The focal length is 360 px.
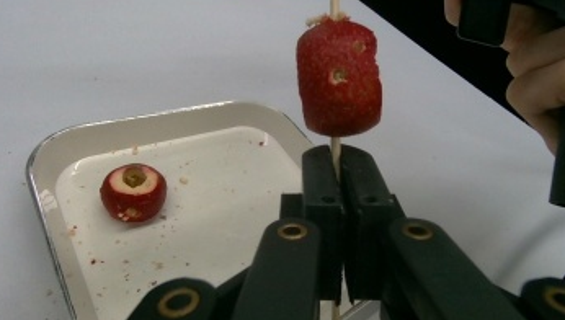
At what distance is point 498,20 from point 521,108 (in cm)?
3.8

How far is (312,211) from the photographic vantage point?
0.251 ft

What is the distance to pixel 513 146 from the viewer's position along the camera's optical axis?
35.5 centimetres

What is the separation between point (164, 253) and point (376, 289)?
12.1 cm

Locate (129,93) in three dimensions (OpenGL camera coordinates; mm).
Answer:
(-105, 46, -247)

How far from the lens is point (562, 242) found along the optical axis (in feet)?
0.865

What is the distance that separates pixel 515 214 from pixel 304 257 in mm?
277

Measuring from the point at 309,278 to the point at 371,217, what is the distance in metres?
0.022

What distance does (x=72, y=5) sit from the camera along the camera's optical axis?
1.008ft

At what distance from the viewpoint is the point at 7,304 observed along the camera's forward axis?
0.140 metres

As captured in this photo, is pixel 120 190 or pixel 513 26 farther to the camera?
pixel 120 190

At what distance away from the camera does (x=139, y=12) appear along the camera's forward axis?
13.07 inches

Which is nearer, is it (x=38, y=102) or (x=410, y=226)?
(x=410, y=226)

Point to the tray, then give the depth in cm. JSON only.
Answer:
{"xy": [51, 162], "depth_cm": 17.8}

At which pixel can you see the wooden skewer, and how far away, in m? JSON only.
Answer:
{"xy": [335, 155], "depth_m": 0.095}

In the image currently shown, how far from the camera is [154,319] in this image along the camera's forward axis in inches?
2.15

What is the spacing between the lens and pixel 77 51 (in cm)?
26.5

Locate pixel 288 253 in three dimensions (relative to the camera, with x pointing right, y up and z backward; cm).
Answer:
(0.1, -1.7, -6.4)

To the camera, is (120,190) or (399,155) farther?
(399,155)
